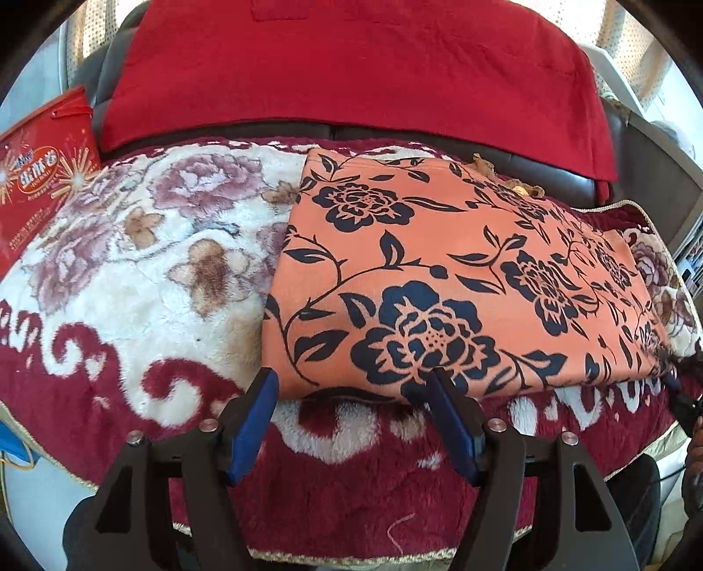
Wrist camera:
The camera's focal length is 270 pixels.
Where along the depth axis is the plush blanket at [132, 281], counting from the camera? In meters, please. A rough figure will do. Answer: About 0.16 meters
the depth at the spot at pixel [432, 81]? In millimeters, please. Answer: About 338 millimeters
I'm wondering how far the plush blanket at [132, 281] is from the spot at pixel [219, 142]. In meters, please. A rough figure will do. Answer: About 0.27 meters
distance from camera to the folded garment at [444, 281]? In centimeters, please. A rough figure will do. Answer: About 15 centimeters
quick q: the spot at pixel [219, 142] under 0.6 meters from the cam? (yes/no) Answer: Yes
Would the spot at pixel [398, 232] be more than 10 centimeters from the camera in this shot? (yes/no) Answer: Yes
